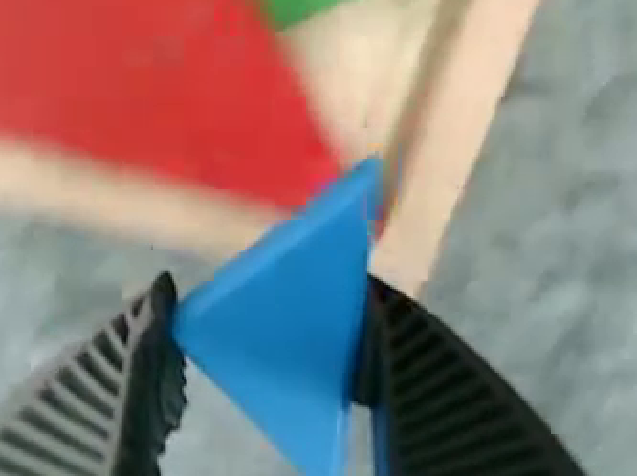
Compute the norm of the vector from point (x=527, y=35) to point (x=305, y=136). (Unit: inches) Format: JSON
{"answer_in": 1.6}
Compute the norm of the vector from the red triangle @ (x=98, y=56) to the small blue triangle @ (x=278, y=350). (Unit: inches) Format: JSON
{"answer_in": 2.2}
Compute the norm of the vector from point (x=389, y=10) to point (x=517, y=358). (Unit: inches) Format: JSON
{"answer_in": 2.8}
